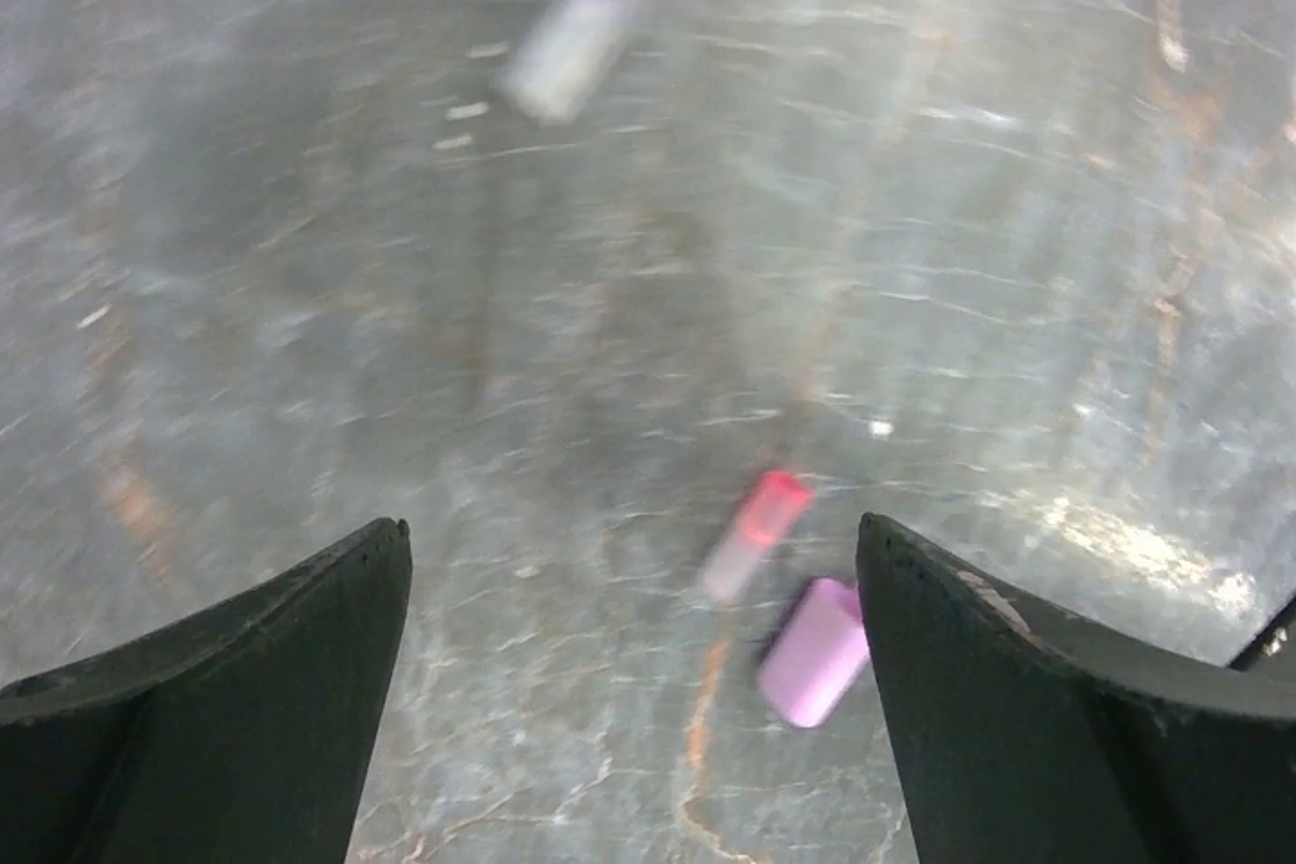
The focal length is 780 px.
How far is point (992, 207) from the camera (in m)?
0.192
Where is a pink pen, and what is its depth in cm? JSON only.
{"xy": [773, 508], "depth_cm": 21.2}
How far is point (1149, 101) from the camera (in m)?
0.184
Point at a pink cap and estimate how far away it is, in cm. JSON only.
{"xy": [816, 657], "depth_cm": 22.2}
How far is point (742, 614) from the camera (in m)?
0.235
